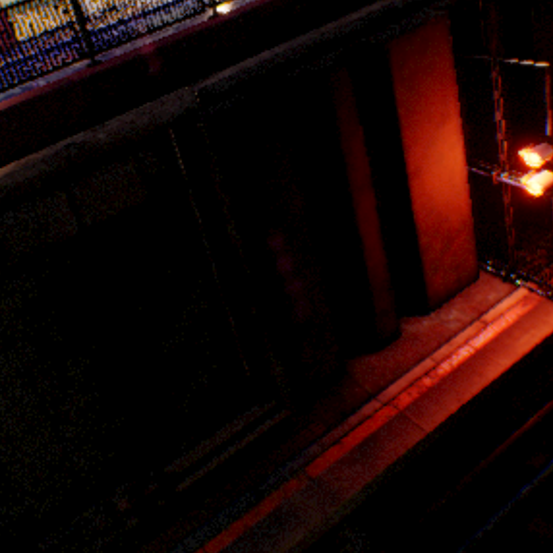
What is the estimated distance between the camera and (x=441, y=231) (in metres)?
13.0

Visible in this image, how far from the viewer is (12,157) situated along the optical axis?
843cm

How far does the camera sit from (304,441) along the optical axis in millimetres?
11846

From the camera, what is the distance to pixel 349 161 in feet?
35.4

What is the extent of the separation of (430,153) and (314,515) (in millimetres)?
6508

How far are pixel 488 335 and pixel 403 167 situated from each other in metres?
3.72

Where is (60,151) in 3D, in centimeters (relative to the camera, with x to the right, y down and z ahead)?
(-311, -180, 844)

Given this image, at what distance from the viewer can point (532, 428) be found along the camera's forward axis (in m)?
12.9

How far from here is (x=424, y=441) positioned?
1167 centimetres

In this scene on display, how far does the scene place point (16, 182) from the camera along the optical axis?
27.1ft

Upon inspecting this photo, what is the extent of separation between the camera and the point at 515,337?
12803mm

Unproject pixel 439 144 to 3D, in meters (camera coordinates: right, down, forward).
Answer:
(3.08, -2.62, 11.98)

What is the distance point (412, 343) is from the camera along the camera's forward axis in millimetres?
13222

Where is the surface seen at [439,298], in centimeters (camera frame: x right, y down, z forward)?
(332, 29, 1380)
